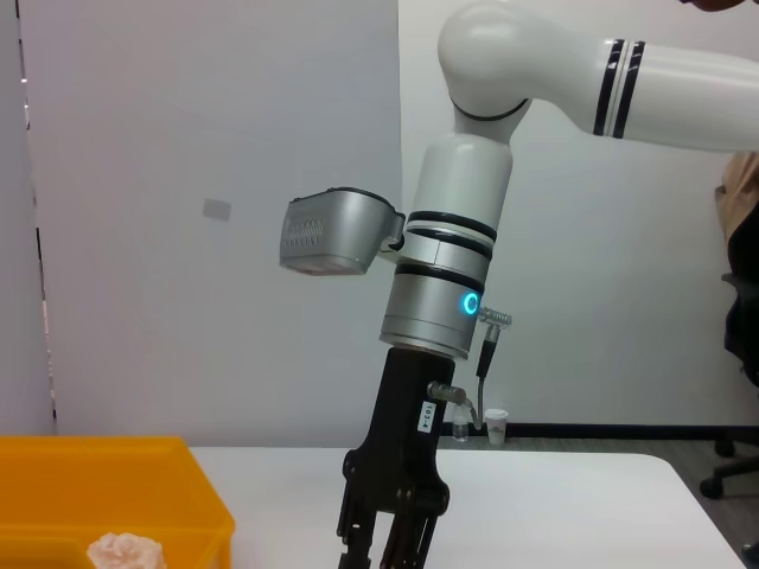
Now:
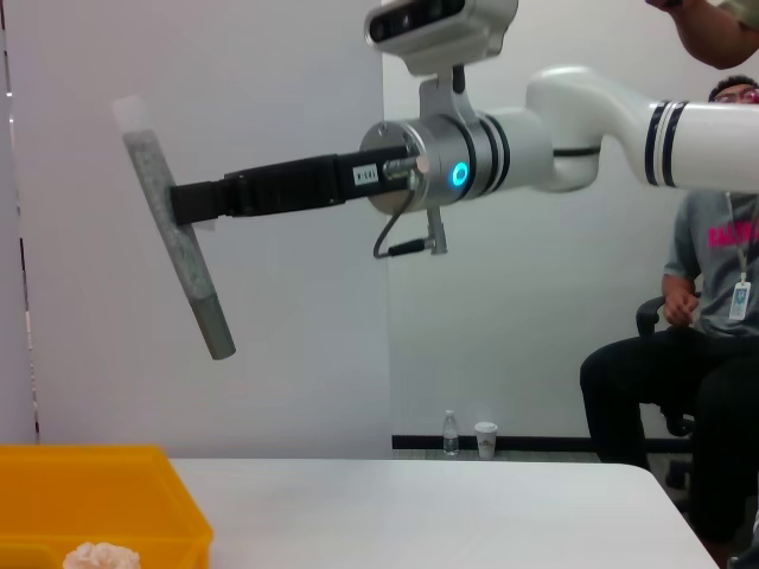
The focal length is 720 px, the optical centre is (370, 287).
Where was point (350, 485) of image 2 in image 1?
hidden
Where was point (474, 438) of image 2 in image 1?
[485, 424]
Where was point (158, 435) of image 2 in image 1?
[175, 423]
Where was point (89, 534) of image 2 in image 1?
[112, 524]
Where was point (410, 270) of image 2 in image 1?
hidden
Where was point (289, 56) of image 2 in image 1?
[306, 43]
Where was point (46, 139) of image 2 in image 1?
[62, 127]
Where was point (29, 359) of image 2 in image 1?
[46, 348]
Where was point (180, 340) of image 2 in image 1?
[197, 329]
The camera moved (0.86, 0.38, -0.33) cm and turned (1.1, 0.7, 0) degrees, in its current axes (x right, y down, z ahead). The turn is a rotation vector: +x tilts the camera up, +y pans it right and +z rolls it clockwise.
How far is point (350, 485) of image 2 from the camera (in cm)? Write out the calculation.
Same point in image 1: hidden, so can't triangulate
Estimated depth: about 70.5 cm
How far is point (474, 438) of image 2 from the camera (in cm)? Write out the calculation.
Same point in image 1: (485, 424)
Lens distortion: small
With the camera's turn undone = (485, 424) rotated by (-1.1, -0.7, 0) degrees = (476, 438)
Disparity in x = 476 - 474 = 2 px, too small to triangulate
Estimated depth: about 292.3 cm
